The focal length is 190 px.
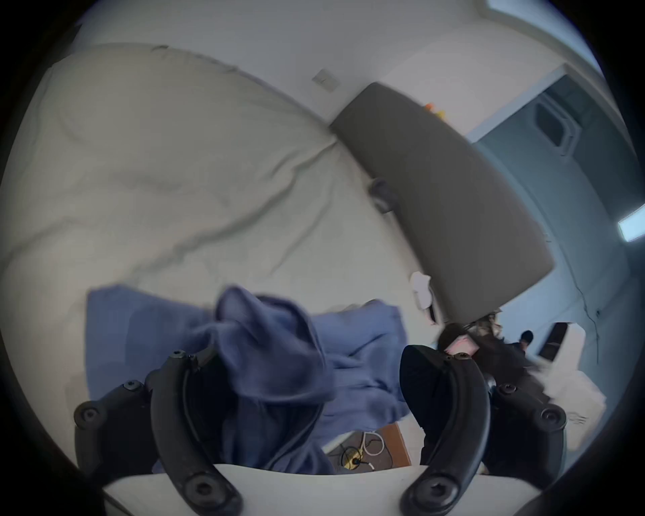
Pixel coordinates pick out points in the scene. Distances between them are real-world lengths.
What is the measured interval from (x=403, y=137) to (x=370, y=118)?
30.9 centimetres

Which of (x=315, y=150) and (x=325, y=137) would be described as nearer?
(x=315, y=150)

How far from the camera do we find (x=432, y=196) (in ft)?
2.18

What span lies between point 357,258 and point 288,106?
889 millimetres

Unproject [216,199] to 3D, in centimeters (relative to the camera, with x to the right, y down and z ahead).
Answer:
(-13.5, -7.5, 21.0)

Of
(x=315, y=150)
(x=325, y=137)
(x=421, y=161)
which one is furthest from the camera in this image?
(x=325, y=137)

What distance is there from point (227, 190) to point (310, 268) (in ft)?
0.53

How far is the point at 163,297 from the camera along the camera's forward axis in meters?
0.12

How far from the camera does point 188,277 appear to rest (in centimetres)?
14.8

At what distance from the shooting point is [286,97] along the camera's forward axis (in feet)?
2.94

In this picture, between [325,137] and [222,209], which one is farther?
[325,137]

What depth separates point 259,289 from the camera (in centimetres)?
19.9

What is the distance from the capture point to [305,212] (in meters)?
0.34

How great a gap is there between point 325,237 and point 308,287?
12.2cm

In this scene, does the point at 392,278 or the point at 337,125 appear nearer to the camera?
the point at 392,278

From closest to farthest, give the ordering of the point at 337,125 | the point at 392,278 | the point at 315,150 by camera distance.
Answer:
the point at 392,278 < the point at 315,150 < the point at 337,125

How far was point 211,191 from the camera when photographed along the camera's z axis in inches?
8.24

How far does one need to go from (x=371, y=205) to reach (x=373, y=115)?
0.71 metres

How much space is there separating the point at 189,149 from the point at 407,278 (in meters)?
0.61

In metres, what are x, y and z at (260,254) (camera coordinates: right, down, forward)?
(-0.075, -0.006, 0.222)

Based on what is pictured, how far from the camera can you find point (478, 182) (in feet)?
1.74

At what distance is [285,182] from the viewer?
34.1 centimetres

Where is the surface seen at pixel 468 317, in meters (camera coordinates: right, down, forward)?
(0.521, 0.211, 0.534)
